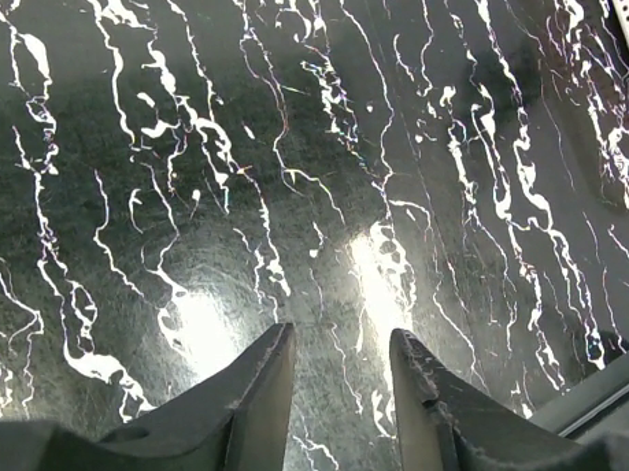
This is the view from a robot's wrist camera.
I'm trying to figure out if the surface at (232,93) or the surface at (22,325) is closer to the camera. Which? The surface at (22,325)
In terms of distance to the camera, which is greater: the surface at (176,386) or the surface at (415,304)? The surface at (415,304)
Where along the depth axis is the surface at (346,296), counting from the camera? 390 mm
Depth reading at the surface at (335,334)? 382 mm
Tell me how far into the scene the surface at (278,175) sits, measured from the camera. 383 mm
